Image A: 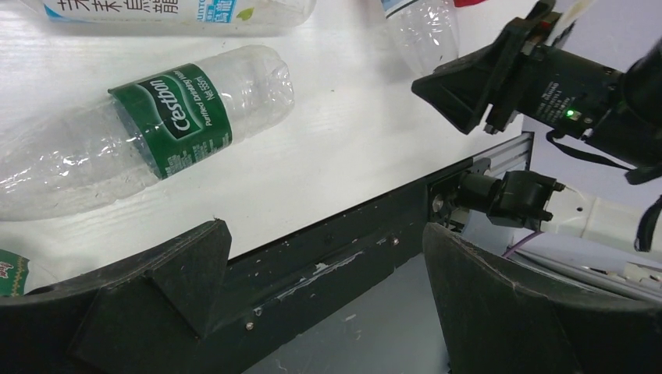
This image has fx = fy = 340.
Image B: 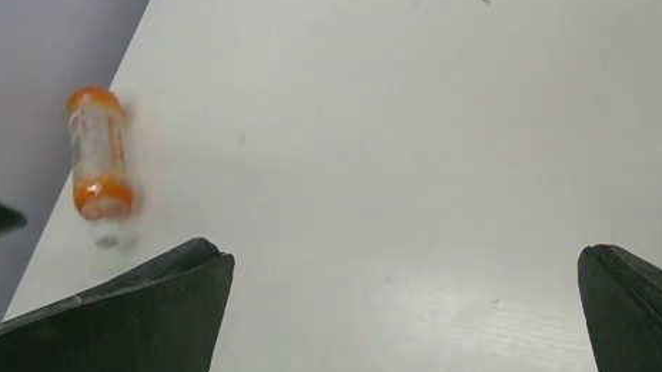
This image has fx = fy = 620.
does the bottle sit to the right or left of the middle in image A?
left

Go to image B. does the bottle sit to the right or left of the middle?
left

